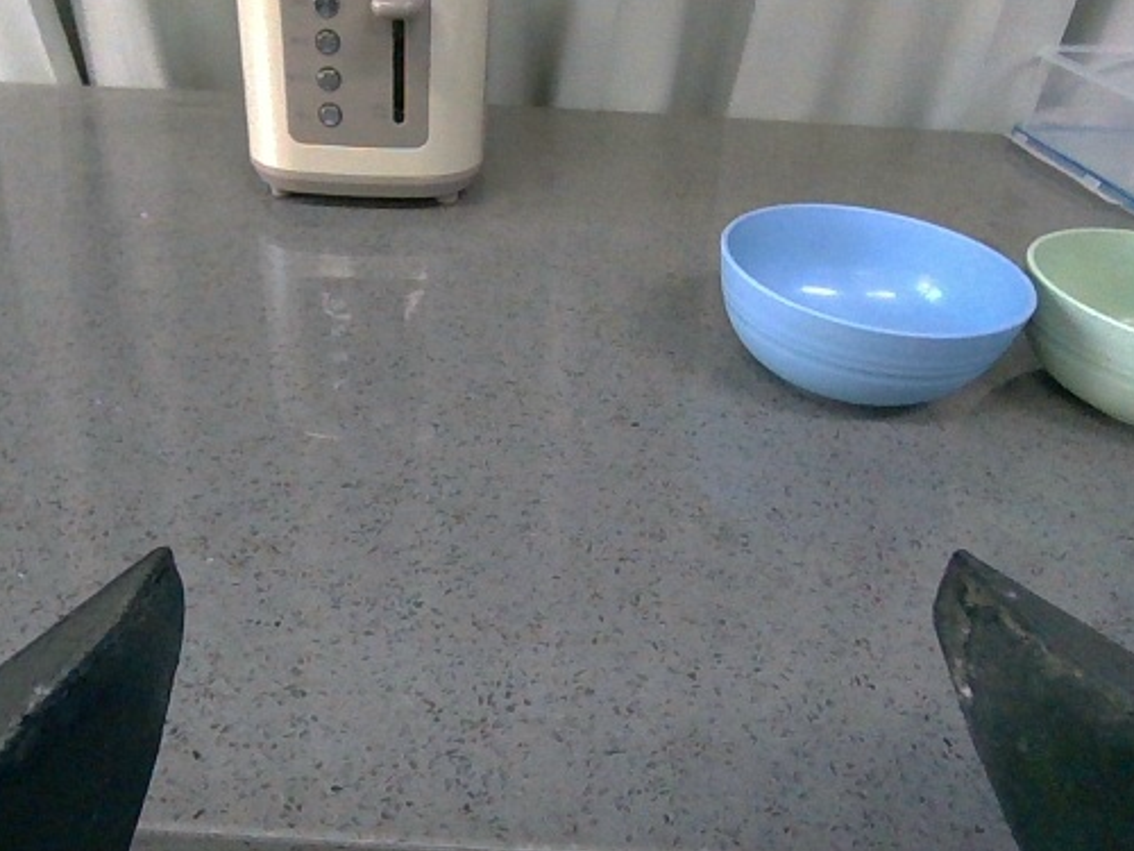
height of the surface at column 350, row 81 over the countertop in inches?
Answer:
3.4
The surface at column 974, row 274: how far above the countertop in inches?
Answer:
1.8
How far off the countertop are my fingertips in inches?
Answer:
5.8
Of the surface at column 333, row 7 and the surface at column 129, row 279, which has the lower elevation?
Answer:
surface at column 129, row 279
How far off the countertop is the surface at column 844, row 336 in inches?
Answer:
2.0
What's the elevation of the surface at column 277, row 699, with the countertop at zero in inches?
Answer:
0.0
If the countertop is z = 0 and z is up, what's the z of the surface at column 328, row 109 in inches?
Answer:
2.7
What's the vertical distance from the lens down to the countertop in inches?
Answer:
8.6
